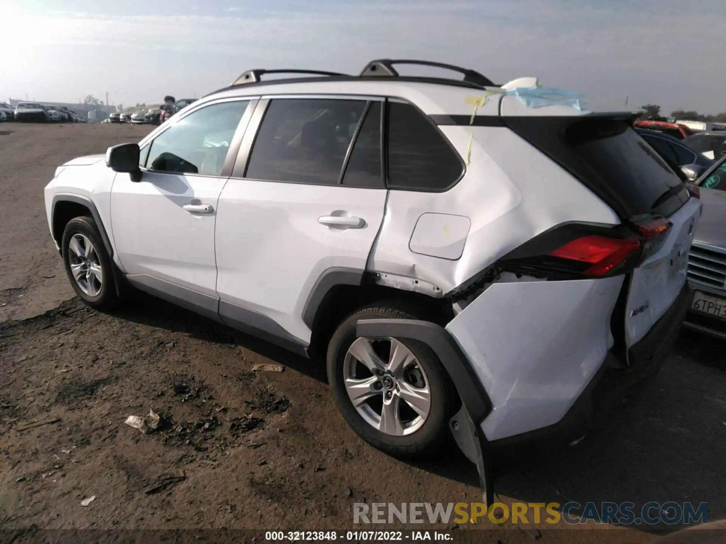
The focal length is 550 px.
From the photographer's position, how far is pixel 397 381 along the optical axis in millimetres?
2760

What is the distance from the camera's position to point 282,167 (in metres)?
3.25

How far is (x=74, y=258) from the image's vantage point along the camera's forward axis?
15.6 ft

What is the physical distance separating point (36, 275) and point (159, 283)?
2.32 meters

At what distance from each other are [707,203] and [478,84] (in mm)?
2869

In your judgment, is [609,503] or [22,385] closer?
[609,503]

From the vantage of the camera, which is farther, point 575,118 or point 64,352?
point 64,352

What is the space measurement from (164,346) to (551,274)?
2.95m

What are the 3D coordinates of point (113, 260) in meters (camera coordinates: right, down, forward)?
(-1.94, -0.09, 4.32)

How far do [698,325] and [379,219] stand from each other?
285 centimetres

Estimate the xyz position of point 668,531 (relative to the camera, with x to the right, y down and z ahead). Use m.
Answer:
(1.38, 1.18, 2.51)

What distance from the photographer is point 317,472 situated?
2.81 meters

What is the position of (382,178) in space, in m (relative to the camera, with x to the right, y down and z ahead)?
(0.10, -0.47, 2.81)

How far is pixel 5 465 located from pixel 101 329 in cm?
168

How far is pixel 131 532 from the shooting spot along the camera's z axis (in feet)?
7.83

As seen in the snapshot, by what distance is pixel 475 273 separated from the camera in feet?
7.73

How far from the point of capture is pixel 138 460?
284cm

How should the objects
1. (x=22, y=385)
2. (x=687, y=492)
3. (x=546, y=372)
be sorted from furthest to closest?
(x=22, y=385)
(x=687, y=492)
(x=546, y=372)

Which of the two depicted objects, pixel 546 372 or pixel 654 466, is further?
pixel 654 466

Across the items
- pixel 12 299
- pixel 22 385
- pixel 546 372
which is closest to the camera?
pixel 546 372

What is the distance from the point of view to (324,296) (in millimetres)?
2945

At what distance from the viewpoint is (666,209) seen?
2.68 metres

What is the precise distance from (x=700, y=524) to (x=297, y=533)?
1.84 metres
